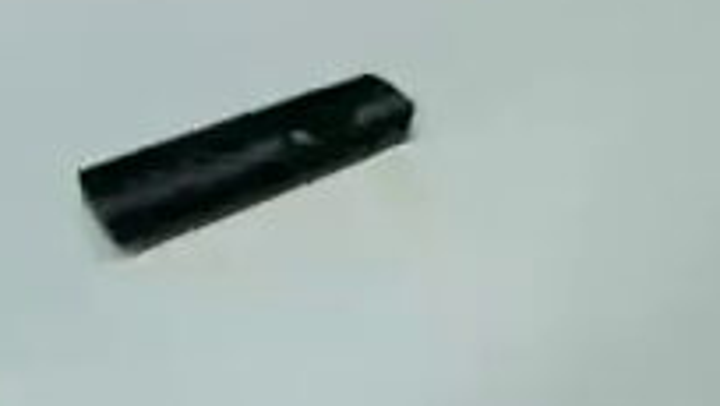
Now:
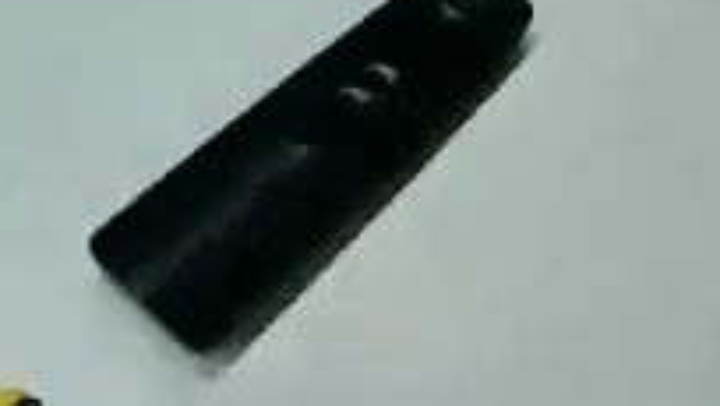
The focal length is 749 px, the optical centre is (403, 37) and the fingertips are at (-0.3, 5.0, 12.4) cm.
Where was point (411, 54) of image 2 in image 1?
[325, 130]
